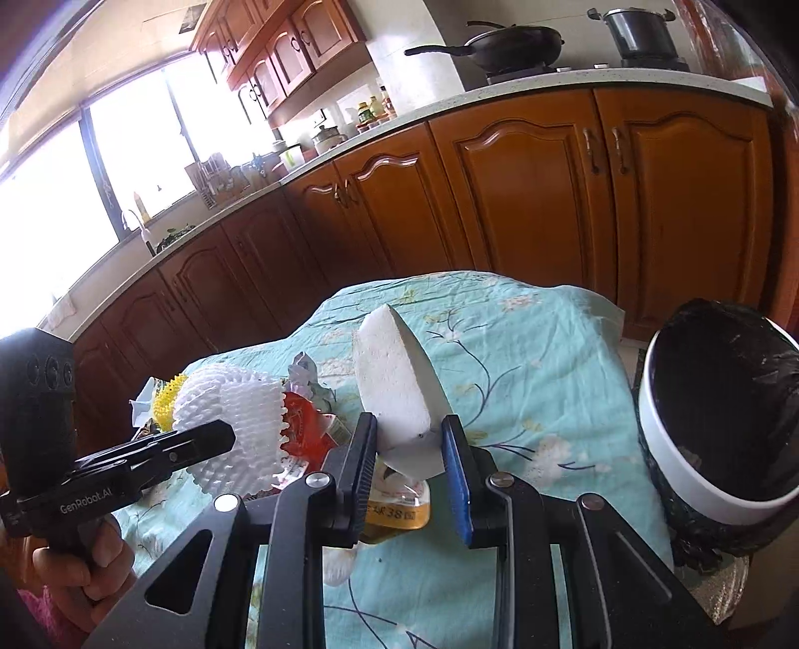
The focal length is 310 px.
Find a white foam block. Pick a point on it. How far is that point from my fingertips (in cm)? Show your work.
Where the fingertips would meet: at (408, 427), depth ~ 12.9 cm
White foam block: at (400, 391), depth ~ 12.5 cm
Ahead = object depth - fingertip depth = 12.5 - 12.9 = -0.4 cm
Right of the fingertips ~ -0.3 cm
Down from the fingertips ~ -1.7 cm
Straight-line distance = sqrt(ahead**2 + right**2 + down**2) = sqrt((-0.4)**2 + (-0.3)**2 + (-1.7)**2) = 1.8 cm
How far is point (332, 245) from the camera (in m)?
1.353
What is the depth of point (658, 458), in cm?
14.3
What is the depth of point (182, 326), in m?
1.096
